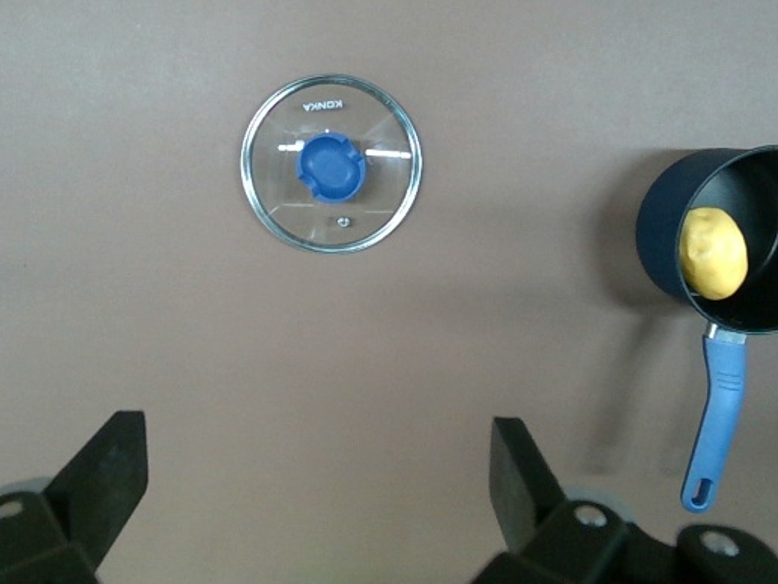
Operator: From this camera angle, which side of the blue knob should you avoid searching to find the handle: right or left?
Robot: left
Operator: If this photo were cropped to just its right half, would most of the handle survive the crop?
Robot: yes
